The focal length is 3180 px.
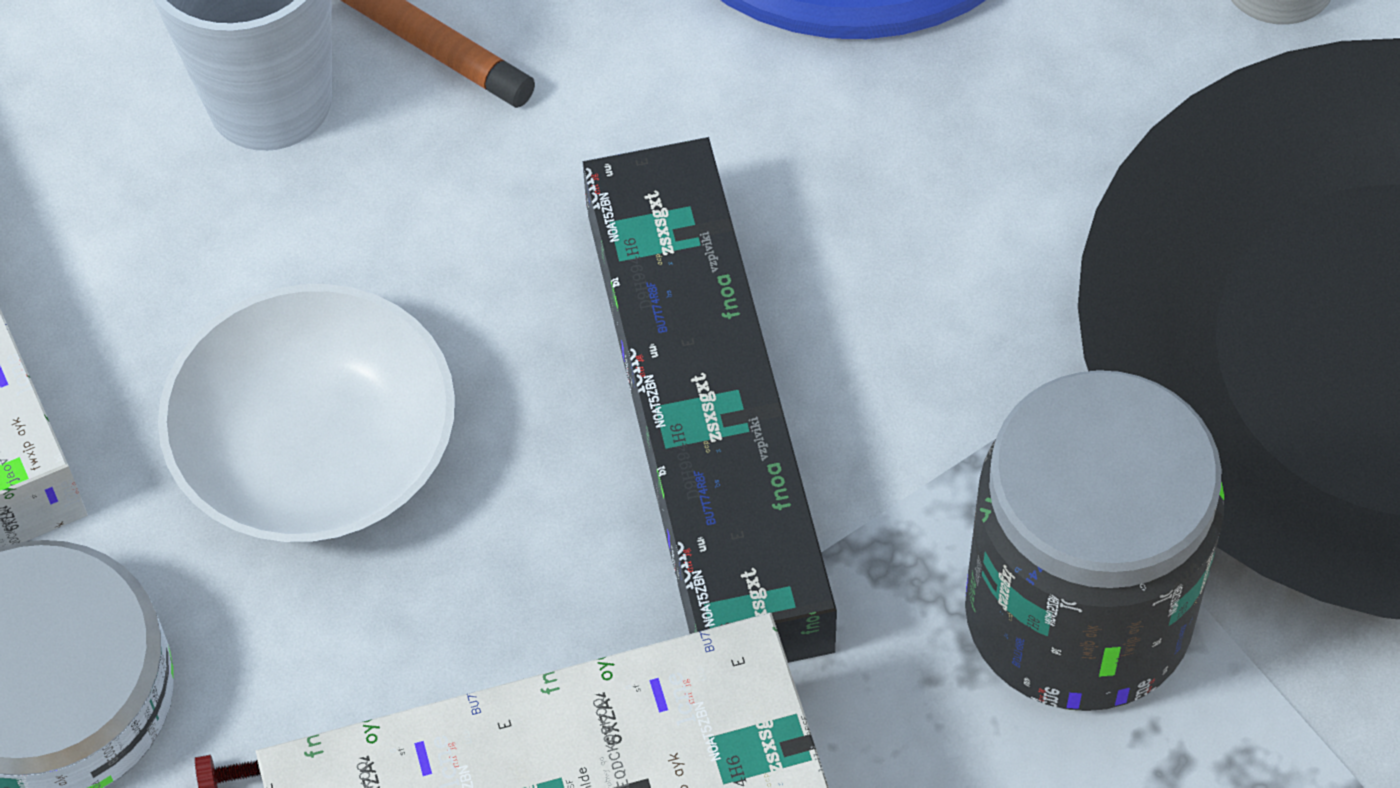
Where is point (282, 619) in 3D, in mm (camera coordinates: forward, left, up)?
(1086, 143, -77)

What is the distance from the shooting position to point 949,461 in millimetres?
1112

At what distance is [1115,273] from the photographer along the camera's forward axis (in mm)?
1125

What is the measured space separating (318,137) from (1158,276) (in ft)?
1.032

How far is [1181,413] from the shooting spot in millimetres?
999

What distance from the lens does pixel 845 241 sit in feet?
3.798

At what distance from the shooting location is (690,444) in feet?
3.533

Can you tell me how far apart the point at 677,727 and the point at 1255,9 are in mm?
387

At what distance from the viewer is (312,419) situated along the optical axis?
1.120 m

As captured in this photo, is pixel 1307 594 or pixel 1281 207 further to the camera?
pixel 1281 207

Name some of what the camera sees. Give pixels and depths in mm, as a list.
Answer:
- bowl (306, 412): 1121 mm
- bolt (222, 773): 1048 mm

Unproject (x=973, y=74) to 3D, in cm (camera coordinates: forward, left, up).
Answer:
(119.3, -10.3, 12.0)

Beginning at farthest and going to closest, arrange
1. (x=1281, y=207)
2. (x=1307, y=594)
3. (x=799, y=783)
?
(x=1281, y=207), (x=1307, y=594), (x=799, y=783)

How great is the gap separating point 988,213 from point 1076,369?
72 millimetres

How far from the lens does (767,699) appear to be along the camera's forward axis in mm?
1001

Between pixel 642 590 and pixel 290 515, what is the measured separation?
0.409ft

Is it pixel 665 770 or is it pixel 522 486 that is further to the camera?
pixel 522 486

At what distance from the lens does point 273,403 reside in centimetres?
112.3
